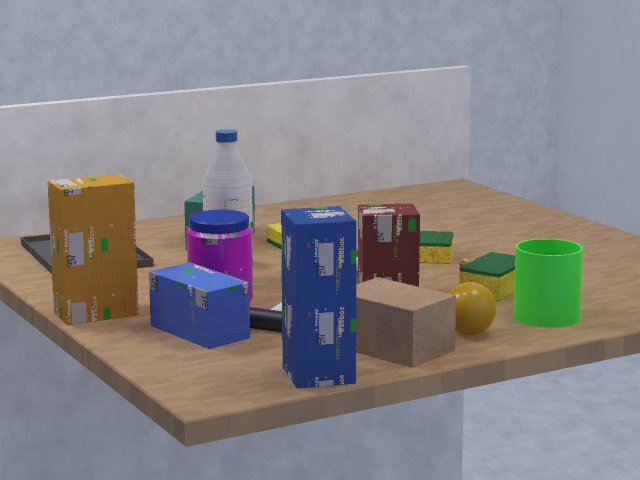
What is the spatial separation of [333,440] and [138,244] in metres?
0.650

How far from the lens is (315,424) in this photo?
2824 mm

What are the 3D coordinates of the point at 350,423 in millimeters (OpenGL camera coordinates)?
(56, -339, -2862)

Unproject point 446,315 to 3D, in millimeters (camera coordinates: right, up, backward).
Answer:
(153, -92, -1881)

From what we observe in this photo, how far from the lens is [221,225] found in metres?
2.043

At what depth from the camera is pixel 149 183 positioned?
255.4 centimetres

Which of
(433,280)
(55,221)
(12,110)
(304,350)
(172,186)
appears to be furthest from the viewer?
(172,186)

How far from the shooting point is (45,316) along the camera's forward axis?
80.74 inches

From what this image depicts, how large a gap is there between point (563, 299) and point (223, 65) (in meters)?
3.832

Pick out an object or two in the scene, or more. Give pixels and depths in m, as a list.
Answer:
- sponge (491, 273): 2.104 m

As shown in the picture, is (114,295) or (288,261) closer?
(288,261)

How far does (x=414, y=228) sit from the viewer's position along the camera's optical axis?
208.2 centimetres

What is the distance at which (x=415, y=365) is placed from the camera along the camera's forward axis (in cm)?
184.9

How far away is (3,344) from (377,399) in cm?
89.9

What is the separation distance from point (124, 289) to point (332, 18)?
3.917 m

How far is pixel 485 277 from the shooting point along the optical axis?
2.111 metres

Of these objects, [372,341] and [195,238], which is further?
[195,238]

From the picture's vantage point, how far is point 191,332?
1937 mm
